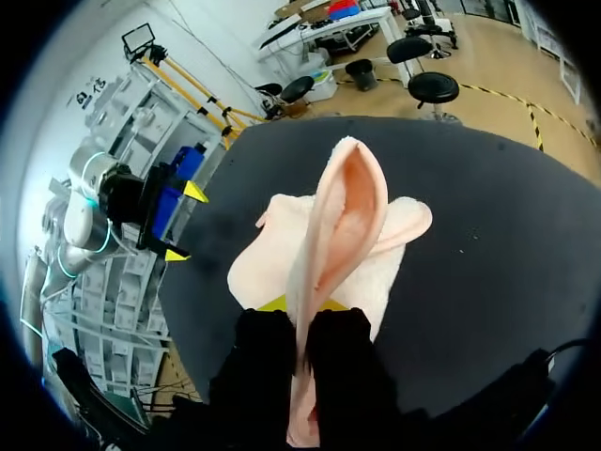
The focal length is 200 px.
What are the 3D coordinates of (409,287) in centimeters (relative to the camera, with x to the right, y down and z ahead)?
(11.3, 7.0, 18.4)

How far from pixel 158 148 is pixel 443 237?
5.830 ft

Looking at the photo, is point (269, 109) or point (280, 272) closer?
point (280, 272)

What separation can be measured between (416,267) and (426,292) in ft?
0.102

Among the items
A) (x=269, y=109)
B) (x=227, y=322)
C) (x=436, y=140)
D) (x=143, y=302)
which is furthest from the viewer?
(x=269, y=109)

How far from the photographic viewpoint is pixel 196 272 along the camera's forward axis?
42.3cm

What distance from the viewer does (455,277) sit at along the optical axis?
15.7cm

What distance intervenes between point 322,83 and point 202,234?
5.751 ft

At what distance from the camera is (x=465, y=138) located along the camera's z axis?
0.198 metres

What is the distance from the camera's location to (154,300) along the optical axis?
1410mm

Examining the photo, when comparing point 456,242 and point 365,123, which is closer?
point 456,242

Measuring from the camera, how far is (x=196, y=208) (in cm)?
56.8

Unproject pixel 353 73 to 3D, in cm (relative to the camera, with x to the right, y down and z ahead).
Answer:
(42.2, -130.2, 133.2)

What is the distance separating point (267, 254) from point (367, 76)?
5.765 feet

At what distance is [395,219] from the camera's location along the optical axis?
213mm

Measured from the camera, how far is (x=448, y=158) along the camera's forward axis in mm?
208

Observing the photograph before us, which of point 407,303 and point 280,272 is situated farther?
point 280,272

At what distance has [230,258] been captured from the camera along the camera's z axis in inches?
14.20

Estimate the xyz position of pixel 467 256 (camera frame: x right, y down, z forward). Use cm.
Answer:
(17.4, 3.5, 15.8)

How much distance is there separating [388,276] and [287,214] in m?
0.162

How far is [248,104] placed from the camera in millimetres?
1857

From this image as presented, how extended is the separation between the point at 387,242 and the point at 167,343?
2546 mm

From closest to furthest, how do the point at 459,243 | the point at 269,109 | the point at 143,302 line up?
the point at 459,243, the point at 143,302, the point at 269,109
